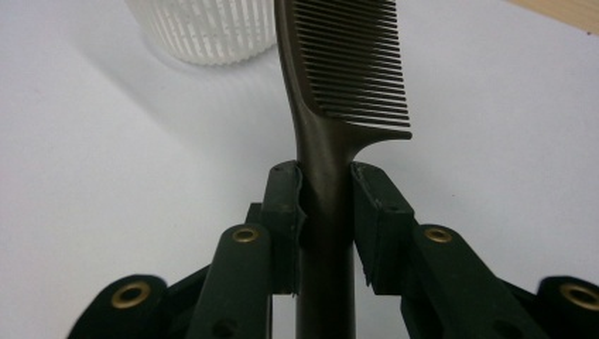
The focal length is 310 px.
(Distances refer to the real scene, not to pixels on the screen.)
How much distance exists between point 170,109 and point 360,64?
156 millimetres

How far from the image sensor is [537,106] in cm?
19.8

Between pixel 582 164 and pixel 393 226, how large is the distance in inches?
7.24

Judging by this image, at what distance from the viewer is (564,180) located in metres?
0.174

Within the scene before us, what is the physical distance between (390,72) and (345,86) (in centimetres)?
1.7

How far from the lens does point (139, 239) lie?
16.5cm

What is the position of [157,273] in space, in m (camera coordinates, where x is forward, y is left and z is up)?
(0.157, 0.072, -0.053)

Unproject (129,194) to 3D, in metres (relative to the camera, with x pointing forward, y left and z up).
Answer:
(0.178, 0.099, -0.015)

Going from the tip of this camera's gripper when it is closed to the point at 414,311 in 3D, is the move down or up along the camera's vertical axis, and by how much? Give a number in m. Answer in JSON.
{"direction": "down", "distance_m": 0.023}

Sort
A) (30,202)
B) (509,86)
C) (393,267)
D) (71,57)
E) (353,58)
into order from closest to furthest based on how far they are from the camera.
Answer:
(393,267)
(353,58)
(30,202)
(509,86)
(71,57)

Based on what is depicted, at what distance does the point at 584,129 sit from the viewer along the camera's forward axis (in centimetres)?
18.9

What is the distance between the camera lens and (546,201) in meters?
0.168

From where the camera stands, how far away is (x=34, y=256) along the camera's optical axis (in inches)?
6.42

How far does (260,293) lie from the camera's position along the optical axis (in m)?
0.049

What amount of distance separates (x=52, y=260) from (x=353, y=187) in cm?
17.1

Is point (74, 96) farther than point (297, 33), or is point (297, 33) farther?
point (74, 96)

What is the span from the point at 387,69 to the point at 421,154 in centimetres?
10.3

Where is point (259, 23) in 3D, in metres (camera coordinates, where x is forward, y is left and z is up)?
(0.200, 0.026, 0.095)

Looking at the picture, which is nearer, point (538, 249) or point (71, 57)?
point (538, 249)

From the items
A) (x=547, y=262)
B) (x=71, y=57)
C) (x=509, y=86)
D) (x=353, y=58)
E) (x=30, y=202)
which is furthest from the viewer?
(x=71, y=57)

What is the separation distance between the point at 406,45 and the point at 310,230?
0.645ft

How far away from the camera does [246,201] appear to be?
0.570 feet

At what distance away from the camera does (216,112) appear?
0.670 ft

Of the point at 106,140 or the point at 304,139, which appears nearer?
the point at 304,139

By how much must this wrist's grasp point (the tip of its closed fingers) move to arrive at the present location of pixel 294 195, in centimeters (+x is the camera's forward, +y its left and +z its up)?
(-4.0, 1.0, 0.0)

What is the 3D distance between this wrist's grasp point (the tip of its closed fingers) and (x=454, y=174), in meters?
0.104

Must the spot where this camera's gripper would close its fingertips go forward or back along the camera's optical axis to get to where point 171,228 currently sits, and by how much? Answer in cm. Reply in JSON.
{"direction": "forward", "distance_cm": 5.5}
